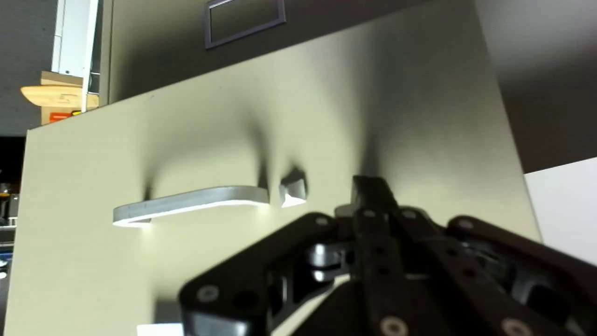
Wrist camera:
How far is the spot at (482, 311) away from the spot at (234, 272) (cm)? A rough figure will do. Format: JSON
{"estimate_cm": 6}

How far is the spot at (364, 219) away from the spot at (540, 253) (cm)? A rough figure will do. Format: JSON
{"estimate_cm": 5}

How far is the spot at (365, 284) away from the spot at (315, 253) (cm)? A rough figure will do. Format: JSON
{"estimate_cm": 4}

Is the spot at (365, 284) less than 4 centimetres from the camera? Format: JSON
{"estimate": false}

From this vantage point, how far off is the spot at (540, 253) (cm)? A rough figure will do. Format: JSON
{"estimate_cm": 10}

